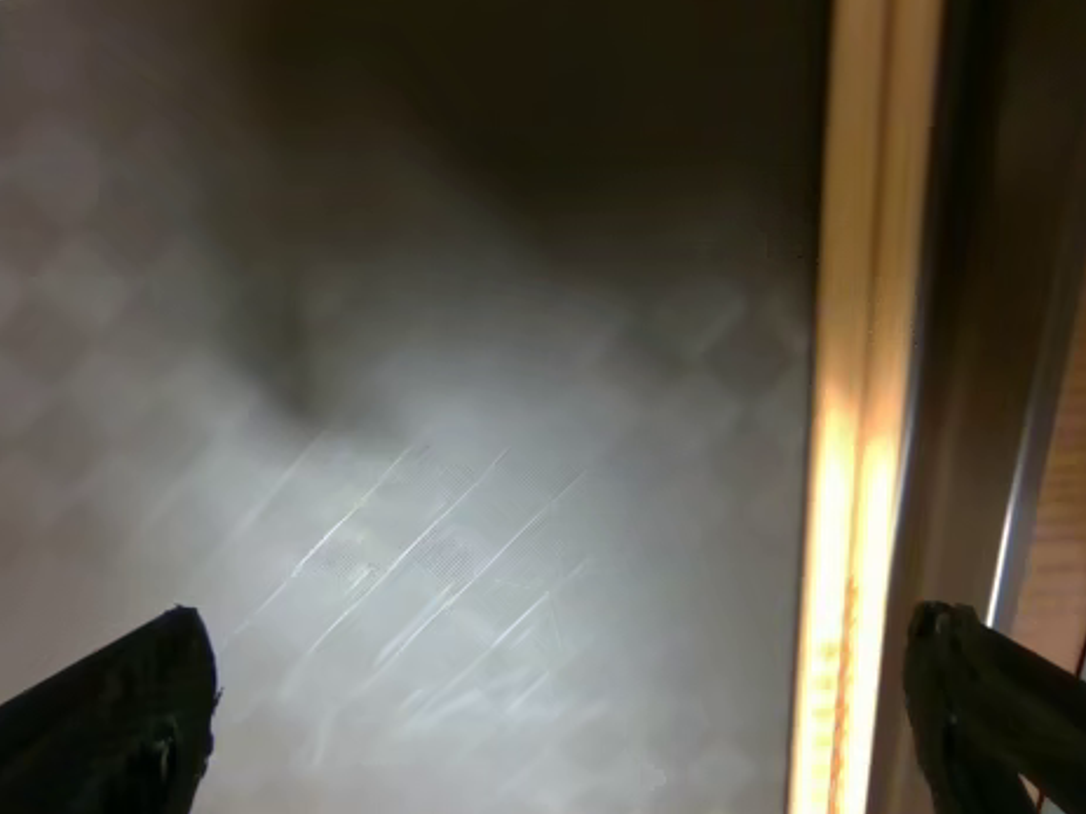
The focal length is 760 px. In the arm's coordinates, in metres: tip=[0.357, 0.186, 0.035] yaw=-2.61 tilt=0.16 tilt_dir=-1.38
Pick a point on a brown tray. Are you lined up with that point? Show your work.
Brown tray: pixel (385, 446)
Going straight down, the gripper lands at: (529, 518)
Offset right in the image ≈ -0.026 m
Offset up in the image ≈ 0.014 m
Image right, in the arm's axes = (cos(yaw), sin(yaw)) = (cos(-2.61), sin(-2.61)) = (-0.862, -0.507)
Image up, in the arm's axes = (-sin(yaw), cos(yaw)) = (0.507, -0.862)
Move = offset right · image right + offset up · image up = -0.026 · (-0.862, -0.507) + 0.014 · (0.507, -0.862) = (0.030, 0.001) m
New position = tip + move = (0.357, 0.186) + (0.030, 0.001) = (0.387, 0.187) m
Length of the move = √(0.030² + 0.001²) = 0.030 m
Lined up (within 0.02 m)? 0.030 ≥ 0.02, so no
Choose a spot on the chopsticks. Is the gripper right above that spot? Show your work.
Chopsticks: pixel (859, 329)
Going straight down, the gripper lands at: (529, 518)
Offset right in the image ≈ 0.055 m
Offset up in the image ≈ 0.035 m
Image right, in the arm's axes = (cos(yaw), sin(yaw)) = (cos(-2.61), sin(-2.61)) = (-0.862, -0.507)
Image up, in the arm's axes = (-sin(yaw), cos(yaw)) = (0.507, -0.862)
Move = offset right · image right + offset up · image up = 0.055 · (-0.862, -0.507) + 0.035 · (0.507, -0.862) = (-0.030, -0.058) m
New position = tip + move = (0.357, 0.186) + (-0.030, -0.058) = (0.327, 0.128) m
Length of the move = √((-0.030)² + (-0.058)²) = 0.065 m
Lined up (within 0.02 m)? 0.065 ≥ 0.02, so no
